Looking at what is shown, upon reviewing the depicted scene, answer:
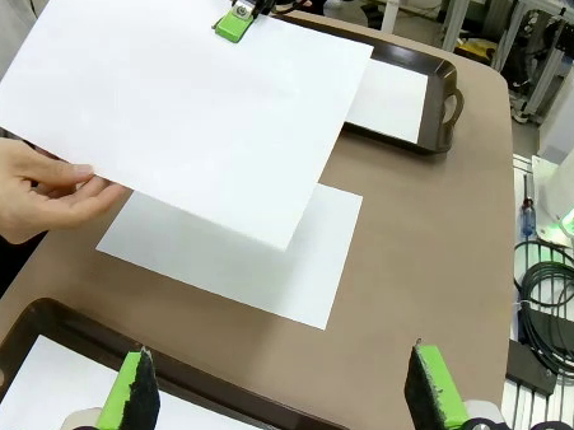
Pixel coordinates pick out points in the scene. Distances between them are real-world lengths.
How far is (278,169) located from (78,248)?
30.3 centimetres

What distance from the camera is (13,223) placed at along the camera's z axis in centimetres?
32.9

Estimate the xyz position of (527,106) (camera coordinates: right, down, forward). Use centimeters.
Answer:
(123.2, -55.4, 208.9)

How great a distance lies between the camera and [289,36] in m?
0.416

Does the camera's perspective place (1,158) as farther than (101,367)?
No

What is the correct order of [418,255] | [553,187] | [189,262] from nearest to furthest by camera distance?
[189,262] < [418,255] < [553,187]

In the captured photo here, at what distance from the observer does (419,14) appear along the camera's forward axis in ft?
9.361

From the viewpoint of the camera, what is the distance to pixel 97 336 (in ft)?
1.498

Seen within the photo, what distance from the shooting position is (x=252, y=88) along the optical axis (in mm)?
400

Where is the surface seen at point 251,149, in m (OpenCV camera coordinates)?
(-0.030, -0.056, 0.389)

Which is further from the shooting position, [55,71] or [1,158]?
[55,71]

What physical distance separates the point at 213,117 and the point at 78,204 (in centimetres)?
13.7

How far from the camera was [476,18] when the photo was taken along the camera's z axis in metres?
2.401

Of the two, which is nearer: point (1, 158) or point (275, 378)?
point (1, 158)

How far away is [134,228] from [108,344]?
164mm

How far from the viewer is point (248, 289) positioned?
528mm

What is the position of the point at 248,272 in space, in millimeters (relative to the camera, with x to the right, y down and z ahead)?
(-45, 69, 542)

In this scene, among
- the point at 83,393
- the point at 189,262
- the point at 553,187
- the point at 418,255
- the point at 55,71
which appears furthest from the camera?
the point at 553,187

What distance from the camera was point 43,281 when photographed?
1.642 ft

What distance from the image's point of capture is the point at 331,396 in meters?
0.458

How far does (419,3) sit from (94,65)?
312.9 centimetres

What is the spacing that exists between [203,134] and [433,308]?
344mm

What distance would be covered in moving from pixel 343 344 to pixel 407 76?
545mm
